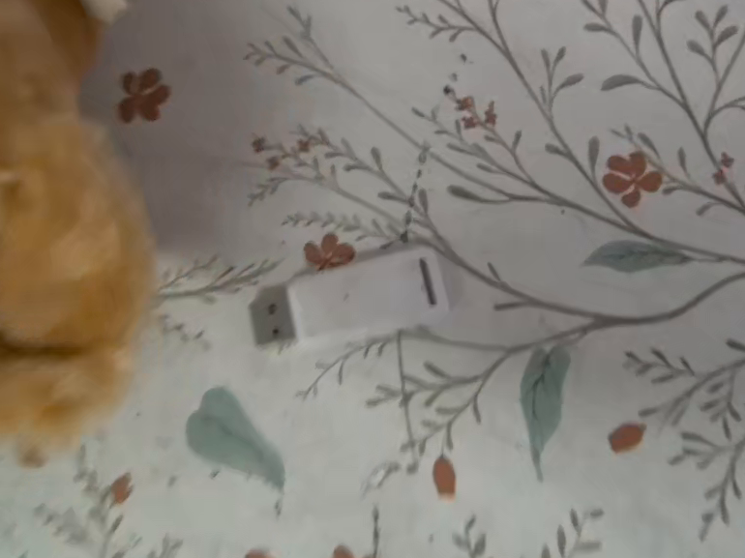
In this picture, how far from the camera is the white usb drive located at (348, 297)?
The white usb drive located at (348, 297) sits about 179 millimetres away.
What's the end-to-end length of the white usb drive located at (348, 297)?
57 millimetres or so.
